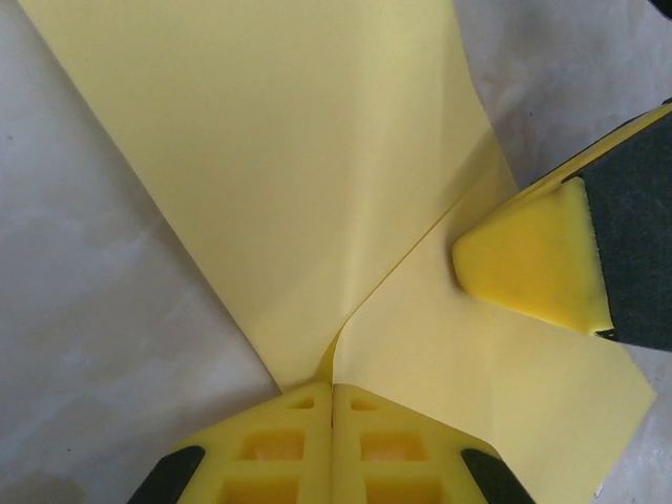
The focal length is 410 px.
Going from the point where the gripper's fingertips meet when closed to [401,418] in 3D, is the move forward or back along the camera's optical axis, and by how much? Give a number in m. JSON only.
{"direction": "back", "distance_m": 0.020}

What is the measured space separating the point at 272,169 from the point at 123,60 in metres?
0.04

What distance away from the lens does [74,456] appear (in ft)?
0.23

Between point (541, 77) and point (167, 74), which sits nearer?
point (167, 74)

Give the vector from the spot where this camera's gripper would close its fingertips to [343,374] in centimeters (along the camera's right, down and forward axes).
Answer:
(0.3, -0.6, 0.4)

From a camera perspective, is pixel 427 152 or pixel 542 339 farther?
pixel 542 339

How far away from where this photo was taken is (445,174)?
0.12 meters

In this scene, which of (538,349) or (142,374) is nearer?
(142,374)

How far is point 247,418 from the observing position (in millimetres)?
74

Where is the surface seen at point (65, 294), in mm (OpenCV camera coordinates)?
(-46, 7, 71)

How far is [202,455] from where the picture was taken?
62 millimetres

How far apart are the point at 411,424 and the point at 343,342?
0.099ft

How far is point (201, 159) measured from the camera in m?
0.08

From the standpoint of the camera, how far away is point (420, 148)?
0.11 m

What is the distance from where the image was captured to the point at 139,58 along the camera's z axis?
7.9 cm

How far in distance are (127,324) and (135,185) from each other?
0.03 m

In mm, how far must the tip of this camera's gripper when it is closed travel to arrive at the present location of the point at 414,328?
31

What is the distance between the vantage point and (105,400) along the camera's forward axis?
7.4cm

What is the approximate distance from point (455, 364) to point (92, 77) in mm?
110

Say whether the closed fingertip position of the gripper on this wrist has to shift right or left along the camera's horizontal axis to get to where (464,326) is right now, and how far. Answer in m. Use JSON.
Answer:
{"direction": "right", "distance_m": 0.038}

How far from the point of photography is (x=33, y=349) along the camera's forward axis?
0.226 ft

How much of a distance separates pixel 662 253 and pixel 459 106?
0.07m

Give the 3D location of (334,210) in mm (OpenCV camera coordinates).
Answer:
(1, -11, 99)

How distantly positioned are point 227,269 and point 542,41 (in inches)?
5.38

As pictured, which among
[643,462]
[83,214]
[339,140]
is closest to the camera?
[83,214]

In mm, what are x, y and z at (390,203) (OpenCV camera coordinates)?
(16, -14, 107)

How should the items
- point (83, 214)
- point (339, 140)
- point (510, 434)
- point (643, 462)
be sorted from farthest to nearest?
point (643, 462)
point (510, 434)
point (339, 140)
point (83, 214)
